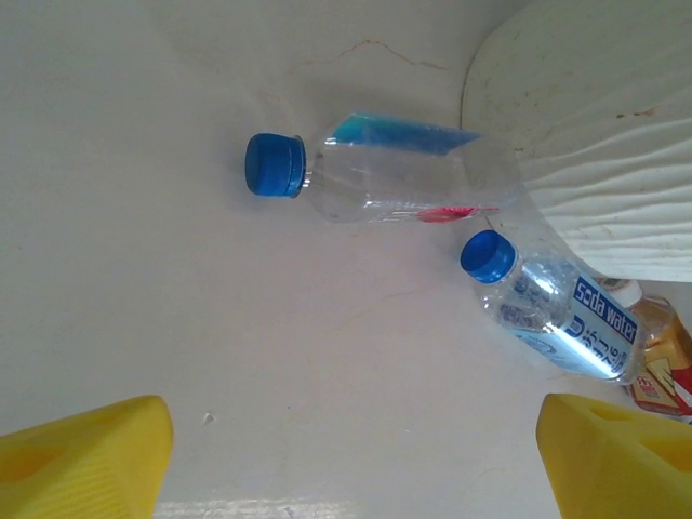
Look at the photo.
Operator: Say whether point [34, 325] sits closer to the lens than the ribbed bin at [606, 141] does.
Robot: yes
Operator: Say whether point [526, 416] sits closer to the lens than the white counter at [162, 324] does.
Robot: no
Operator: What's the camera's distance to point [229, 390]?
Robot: 22.1 cm
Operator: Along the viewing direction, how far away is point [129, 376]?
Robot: 19.9 cm
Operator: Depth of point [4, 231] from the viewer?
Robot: 18.0 cm
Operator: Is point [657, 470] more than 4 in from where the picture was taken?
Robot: no
